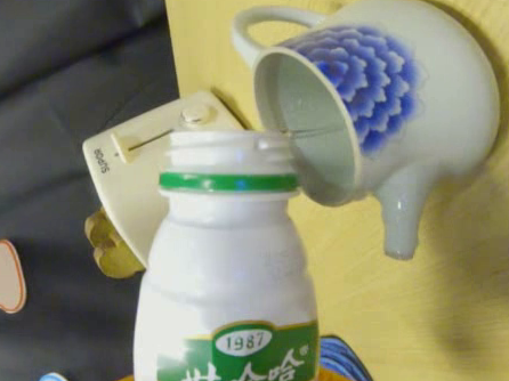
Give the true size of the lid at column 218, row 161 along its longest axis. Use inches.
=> 1.2
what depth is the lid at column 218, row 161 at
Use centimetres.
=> 8.2
